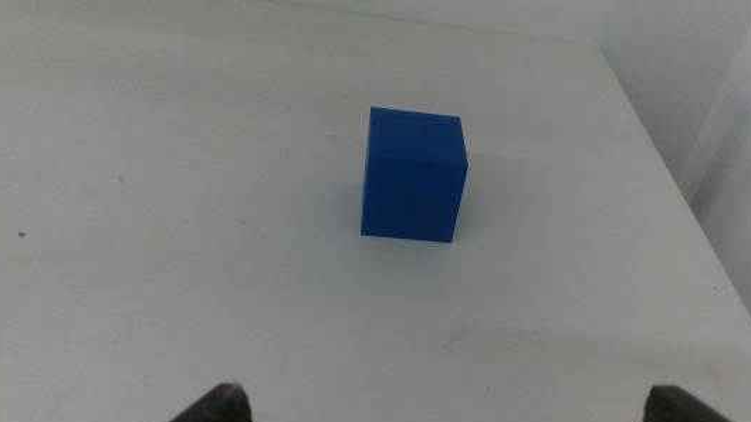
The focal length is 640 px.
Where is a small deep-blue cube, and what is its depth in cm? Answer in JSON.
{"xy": [413, 175], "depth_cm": 33.2}
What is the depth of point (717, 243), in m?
0.638
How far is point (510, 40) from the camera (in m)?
0.607
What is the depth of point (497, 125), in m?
0.467
